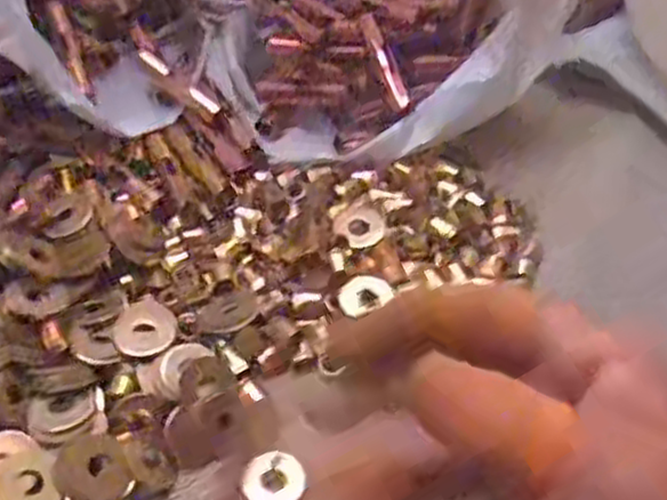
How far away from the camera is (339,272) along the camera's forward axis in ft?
1.04

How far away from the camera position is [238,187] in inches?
13.85

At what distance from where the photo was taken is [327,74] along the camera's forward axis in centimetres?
36.8

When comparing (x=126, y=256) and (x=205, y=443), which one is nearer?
(x=205, y=443)

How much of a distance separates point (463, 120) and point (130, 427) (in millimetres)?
179

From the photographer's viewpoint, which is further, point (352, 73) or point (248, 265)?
point (352, 73)

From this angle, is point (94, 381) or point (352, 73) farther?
point (352, 73)

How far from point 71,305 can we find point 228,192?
8.4 cm

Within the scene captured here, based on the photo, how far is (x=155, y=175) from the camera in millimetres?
349

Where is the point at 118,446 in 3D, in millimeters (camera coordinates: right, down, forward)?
(-71, 65, 273)

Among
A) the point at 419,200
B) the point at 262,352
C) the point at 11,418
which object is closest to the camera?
the point at 11,418

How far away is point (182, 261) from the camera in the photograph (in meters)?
0.33

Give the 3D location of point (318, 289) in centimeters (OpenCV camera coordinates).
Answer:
(-0.6, 1.5, 31.6)

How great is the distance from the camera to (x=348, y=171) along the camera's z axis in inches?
14.19

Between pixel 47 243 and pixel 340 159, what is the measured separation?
0.13 m

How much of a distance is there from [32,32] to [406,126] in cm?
15.0

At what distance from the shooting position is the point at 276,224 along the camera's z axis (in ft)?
1.13

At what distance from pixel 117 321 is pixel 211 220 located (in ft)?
0.21

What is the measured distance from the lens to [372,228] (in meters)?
0.34

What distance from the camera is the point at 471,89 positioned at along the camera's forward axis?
0.34 m

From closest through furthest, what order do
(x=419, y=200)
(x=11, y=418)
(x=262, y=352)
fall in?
(x=11, y=418) → (x=262, y=352) → (x=419, y=200)

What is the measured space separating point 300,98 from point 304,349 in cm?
12.0

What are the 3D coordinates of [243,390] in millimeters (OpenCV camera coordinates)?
(-32, 50, 295)
